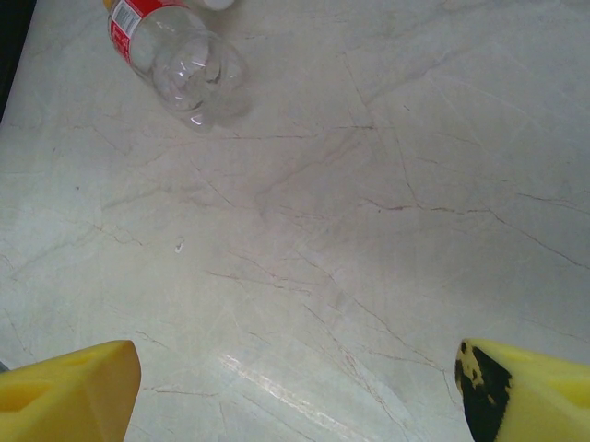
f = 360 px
How much is the distance from the surface at (447, 122) to the surface at (292, 261)? Give it in m.
around 0.122 meters
Which lies at a shorter distance from the camera: the surface at (447, 122) or the surface at (165, 262)?
the surface at (447, 122)
If I'm looking through this camera, how far away is the surface at (270, 400)? Give it in m.
around 0.219 meters
Depth reading at the surface at (407, 272)? Give it in m.
around 0.200 meters
